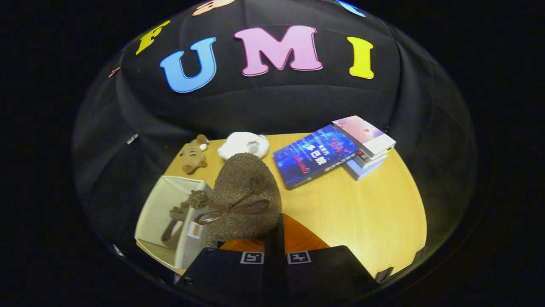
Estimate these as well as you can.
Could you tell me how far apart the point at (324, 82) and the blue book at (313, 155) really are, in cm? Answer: 41.7 centimeters
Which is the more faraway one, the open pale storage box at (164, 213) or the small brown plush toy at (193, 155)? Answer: the small brown plush toy
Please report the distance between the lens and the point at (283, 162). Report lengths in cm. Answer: 47.1 centimeters
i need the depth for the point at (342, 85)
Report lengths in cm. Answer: 53.0 centimeters
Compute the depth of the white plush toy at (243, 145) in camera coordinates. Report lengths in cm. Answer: 47.3 centimeters
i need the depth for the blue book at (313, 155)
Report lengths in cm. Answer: 44.1 centimeters
